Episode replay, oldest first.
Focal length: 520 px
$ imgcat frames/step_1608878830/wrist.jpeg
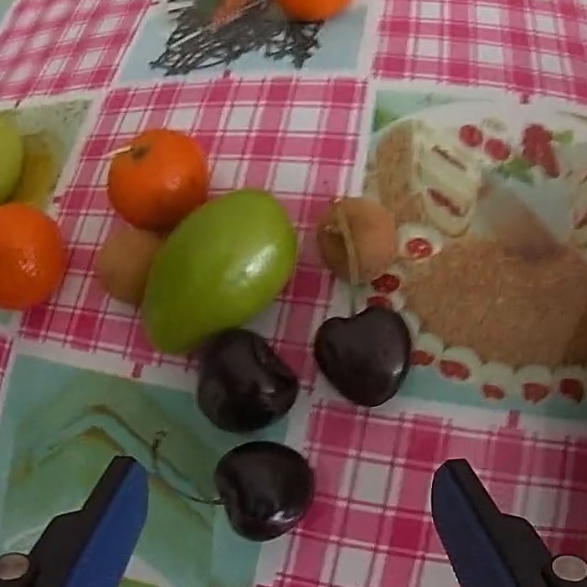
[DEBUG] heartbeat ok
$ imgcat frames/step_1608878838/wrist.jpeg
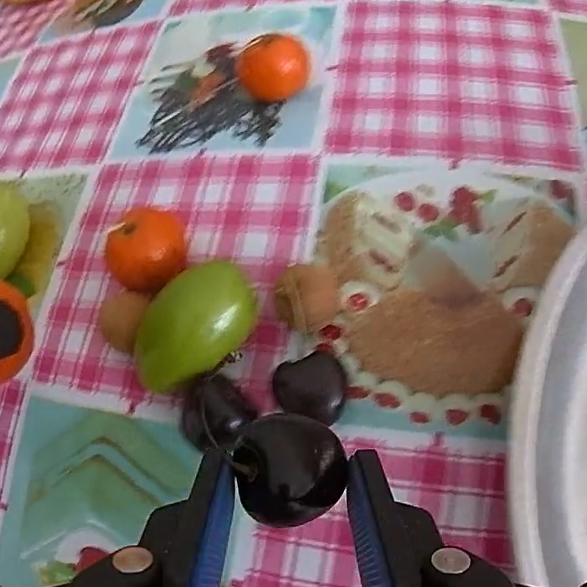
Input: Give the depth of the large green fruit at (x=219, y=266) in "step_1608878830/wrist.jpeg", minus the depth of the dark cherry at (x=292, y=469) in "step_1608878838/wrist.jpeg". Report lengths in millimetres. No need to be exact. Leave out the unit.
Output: 28
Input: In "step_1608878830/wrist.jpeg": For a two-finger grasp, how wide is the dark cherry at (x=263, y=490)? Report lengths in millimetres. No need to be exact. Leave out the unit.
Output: 26
